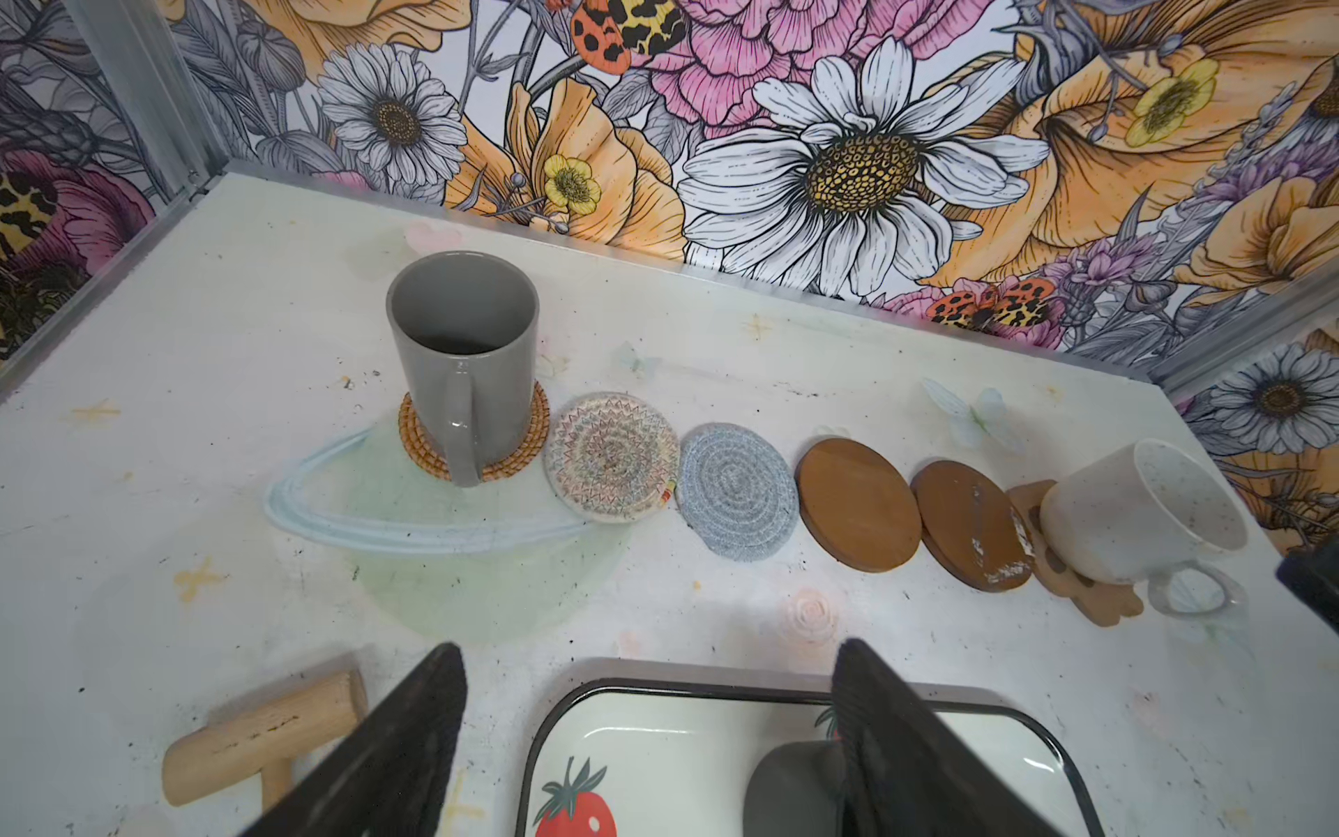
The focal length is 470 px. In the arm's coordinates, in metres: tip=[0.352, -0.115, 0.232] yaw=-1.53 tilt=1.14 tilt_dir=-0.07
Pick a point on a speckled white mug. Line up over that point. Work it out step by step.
Speckled white mug: at (1137, 515)
Where the gripper would land: (557, 752)
Error right in the image ≈ 0.409 m
Error up in the image ≈ 0.134 m
Image right, in the arm's axes = (cos(yaw), sin(yaw)) = (cos(-1.53), sin(-1.53)) = (0.041, -0.999)
Image up, in the arm's axes = (-sin(yaw), cos(yaw)) = (0.999, 0.041)
Move = error right · image right + error up · image up = 0.409 · (0.041, -0.999) + 0.134 · (0.999, 0.041) = (0.151, -0.403) m
Target = tip + move = (0.352, -0.115) + (0.151, -0.403) = (0.503, -0.518) m
Length of the move = √(0.151² + (-0.403)²) = 0.430 m
Lined up already (within 0.02 m)? 0.430 ≥ 0.02, so no
